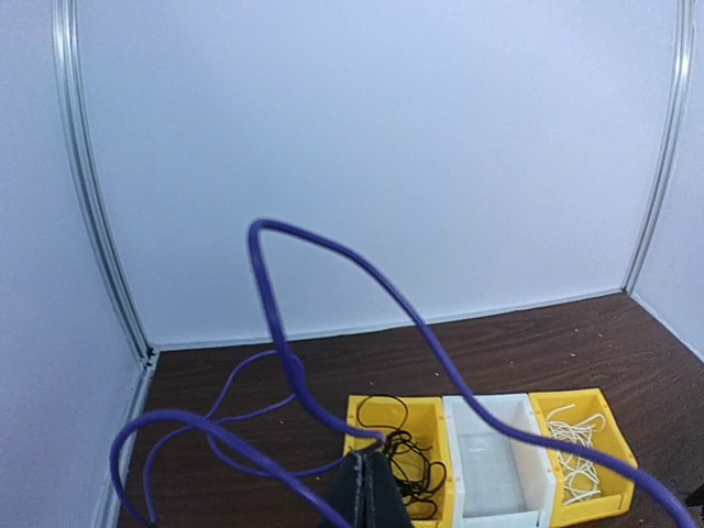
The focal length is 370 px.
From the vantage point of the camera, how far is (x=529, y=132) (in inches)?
23.31

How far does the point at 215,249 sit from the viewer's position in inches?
23.36

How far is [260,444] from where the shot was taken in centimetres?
47.2

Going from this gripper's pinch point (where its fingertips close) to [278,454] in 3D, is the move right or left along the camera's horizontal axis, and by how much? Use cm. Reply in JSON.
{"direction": "left", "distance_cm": 11.5}

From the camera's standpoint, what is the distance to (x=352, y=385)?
1.895 feet

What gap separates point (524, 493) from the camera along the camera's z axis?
39.0 cm

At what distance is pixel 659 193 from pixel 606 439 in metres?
0.662

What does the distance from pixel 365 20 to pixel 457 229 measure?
1.295 ft

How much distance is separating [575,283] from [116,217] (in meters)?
0.980

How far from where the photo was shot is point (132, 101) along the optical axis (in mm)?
444

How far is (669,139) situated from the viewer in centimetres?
63.3

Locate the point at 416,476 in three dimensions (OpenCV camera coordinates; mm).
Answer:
(71, 261, 429)

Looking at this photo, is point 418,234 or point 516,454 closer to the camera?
point 516,454

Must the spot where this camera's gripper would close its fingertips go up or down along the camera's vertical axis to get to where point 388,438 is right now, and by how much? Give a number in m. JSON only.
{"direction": "down", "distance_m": 0.165}

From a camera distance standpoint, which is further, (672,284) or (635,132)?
(672,284)

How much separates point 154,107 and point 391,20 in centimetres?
37.7

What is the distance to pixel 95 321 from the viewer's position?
49.0 cm

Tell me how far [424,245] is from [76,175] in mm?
610

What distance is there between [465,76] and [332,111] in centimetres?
22.5

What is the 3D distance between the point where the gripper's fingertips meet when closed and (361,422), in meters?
0.400

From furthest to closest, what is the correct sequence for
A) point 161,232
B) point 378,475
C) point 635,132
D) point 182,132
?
1. point 635,132
2. point 161,232
3. point 182,132
4. point 378,475

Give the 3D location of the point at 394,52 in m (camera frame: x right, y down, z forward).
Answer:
(0.050, -0.336, 0.489)

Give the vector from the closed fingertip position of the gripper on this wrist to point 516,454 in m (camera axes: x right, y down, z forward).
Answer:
(0.210, 0.192, 0.342)

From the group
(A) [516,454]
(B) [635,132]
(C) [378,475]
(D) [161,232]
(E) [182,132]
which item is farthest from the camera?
(B) [635,132]

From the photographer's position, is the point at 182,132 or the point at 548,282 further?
the point at 548,282

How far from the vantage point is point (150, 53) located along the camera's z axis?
415 millimetres

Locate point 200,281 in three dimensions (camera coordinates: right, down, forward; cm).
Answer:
(-28.5, 1.0, 61.6)
